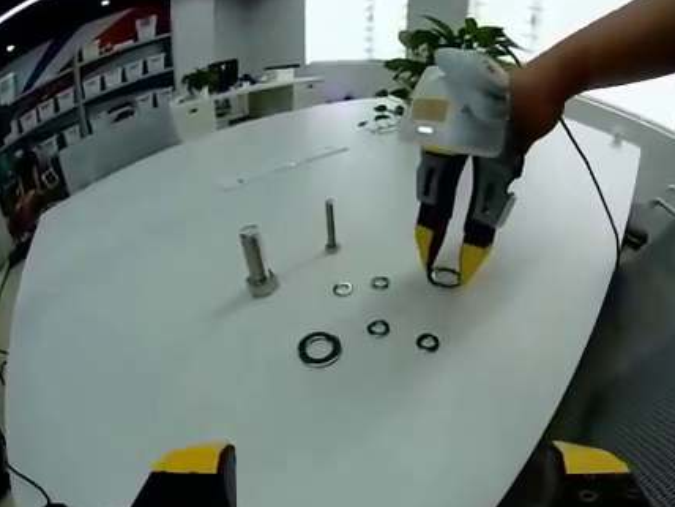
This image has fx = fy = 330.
range offset the surface at (566,247) behind the loose large washer near (319,349): 4.3 inches
farther of the surface at (467,469) and the surface at (286,71): the surface at (286,71)
the surface at (522,269) distance from viewpoint: 13.1 inches
distance from the loose large washer near (319,349) to the surface at (522,269): 9.5 inches
camera range to the surface at (284,130): 36.2 inches
closest to lens, the surface at (385,480) or the surface at (469,22): the surface at (385,480)
